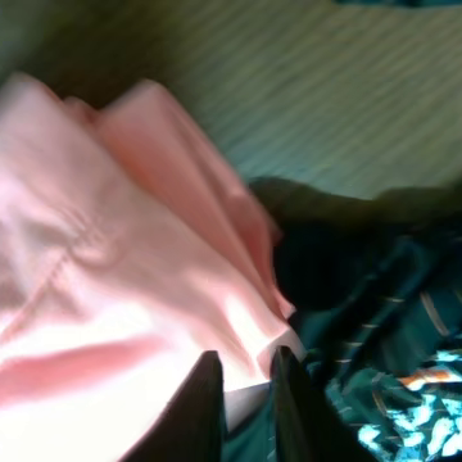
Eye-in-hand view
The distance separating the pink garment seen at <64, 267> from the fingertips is 0.084 metres.
